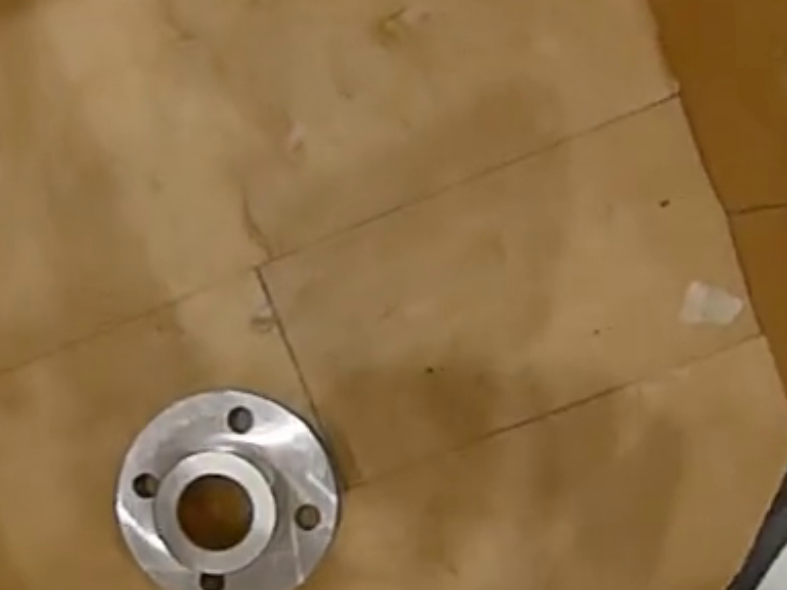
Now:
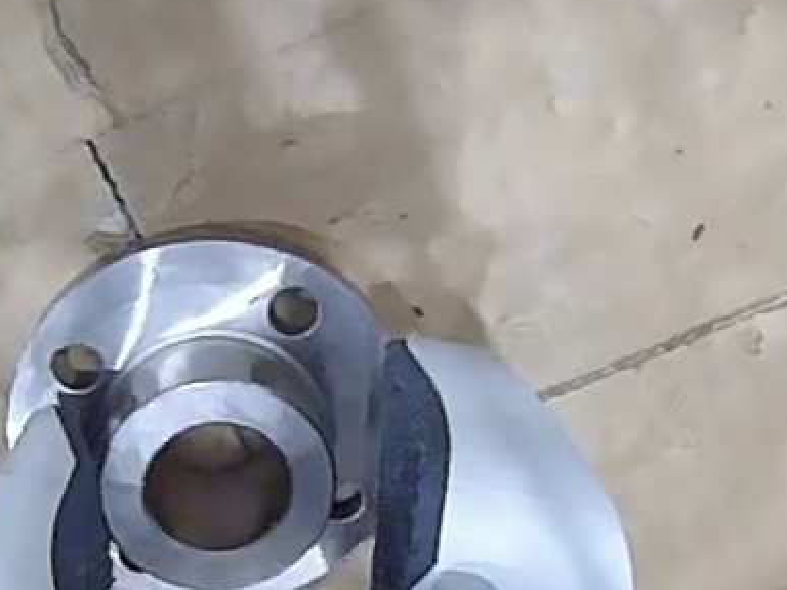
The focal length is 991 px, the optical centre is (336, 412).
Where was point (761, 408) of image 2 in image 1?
[652, 449]
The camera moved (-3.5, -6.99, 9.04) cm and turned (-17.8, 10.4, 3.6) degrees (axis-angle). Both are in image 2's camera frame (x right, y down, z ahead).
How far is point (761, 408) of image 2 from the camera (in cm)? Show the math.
In image 1: (652, 449)
Lens distortion: too large to triangulate
Estimated depth ≈ 15.3 cm
